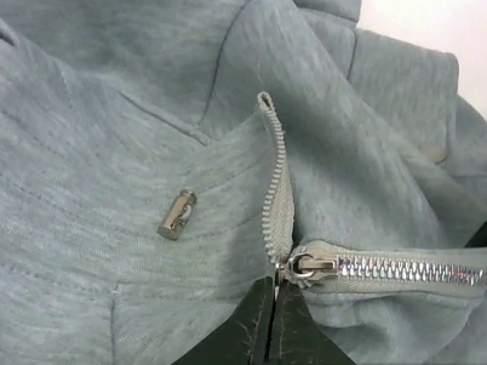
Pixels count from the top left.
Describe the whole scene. A rumpled grey fabric item with seams fills most of the view, with a zipper running across its right side. One strip of the zipper's teeth stands apart from the rest, and a small metal piece lies loose on the cloth to the left. Dark gripper tips reach in from the bottom, close to the zipper's slider.
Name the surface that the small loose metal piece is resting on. It is resting on grey knit fabric with visible seams.
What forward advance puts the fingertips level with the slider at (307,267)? 1.1cm.
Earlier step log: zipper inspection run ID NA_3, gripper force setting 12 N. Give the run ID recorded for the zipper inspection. NA_3
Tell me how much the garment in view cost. I can't tell its price from the photo.
